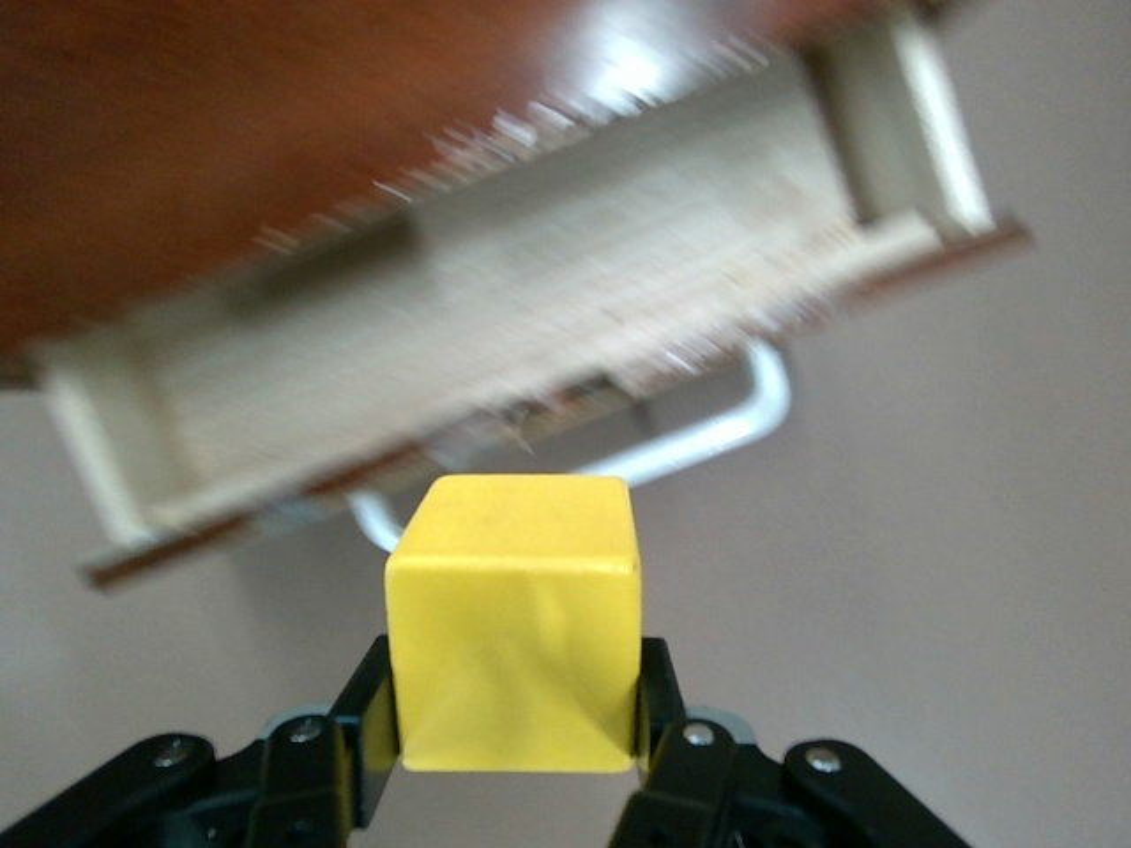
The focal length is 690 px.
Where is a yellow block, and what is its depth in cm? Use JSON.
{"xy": [513, 575], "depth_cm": 12.7}
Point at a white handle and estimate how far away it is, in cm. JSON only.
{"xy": [760, 414], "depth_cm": 26.6}
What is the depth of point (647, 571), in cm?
41.7
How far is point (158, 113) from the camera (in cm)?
19.0
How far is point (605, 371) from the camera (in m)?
0.233
